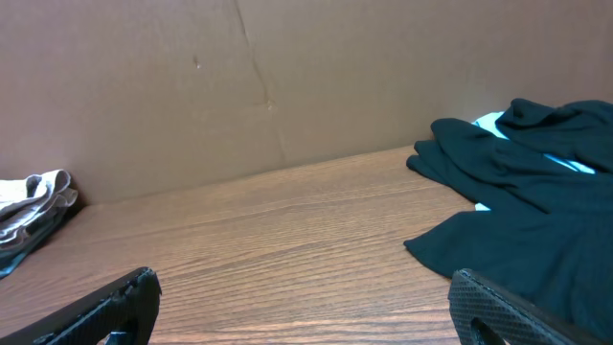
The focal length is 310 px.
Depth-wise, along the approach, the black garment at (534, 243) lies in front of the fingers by 17.4 centimeters.
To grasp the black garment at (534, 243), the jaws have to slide right.
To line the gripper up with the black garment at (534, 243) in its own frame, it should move 22.5 centimeters right and 11.9 centimeters down.
